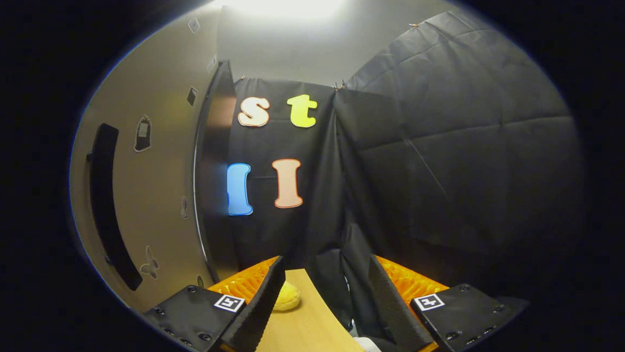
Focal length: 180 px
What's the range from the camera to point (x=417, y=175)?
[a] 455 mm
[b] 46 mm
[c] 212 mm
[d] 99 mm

[a] 455 mm

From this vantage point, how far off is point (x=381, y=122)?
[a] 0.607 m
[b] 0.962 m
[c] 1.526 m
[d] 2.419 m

[a] 0.607 m

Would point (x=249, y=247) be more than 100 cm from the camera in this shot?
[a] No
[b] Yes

[a] No

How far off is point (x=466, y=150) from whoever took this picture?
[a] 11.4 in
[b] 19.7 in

[a] 11.4 in

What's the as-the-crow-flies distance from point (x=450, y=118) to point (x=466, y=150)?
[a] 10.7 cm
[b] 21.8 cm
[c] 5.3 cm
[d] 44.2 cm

[a] 10.7 cm

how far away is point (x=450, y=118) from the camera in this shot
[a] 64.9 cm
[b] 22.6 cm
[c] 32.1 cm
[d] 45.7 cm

[c] 32.1 cm

